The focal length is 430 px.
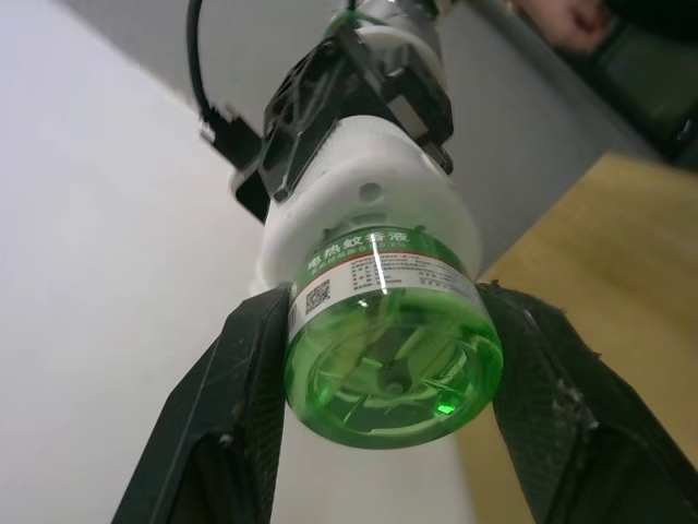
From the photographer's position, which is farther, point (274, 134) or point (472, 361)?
point (274, 134)

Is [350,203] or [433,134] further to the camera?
[433,134]

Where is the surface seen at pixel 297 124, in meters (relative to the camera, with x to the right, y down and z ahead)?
(-0.013, -0.037, 0.121)

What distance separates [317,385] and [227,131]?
141mm

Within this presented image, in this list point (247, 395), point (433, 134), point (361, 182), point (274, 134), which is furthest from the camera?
point (433, 134)

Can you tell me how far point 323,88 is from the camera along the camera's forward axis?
0.129 m

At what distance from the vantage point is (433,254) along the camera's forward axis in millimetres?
81

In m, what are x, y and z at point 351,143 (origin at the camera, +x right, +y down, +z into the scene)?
(0.002, -0.029, 0.108)

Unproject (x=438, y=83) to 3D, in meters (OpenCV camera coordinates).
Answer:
(0.037, -0.069, 0.169)

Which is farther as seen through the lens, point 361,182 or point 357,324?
point 361,182

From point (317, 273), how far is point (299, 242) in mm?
19

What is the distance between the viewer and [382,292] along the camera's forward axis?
71 mm

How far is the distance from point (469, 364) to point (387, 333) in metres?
0.017

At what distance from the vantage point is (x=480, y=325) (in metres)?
0.073

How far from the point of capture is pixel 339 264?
0.080 metres

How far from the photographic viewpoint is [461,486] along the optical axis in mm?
334

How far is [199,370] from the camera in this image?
0.070 m

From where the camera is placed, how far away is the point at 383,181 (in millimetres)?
100

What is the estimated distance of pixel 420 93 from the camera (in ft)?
0.516

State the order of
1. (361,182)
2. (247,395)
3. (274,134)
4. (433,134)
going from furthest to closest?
(433,134) > (274,134) > (361,182) > (247,395)

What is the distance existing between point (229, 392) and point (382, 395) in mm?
31

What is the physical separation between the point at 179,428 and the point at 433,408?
1.84 inches
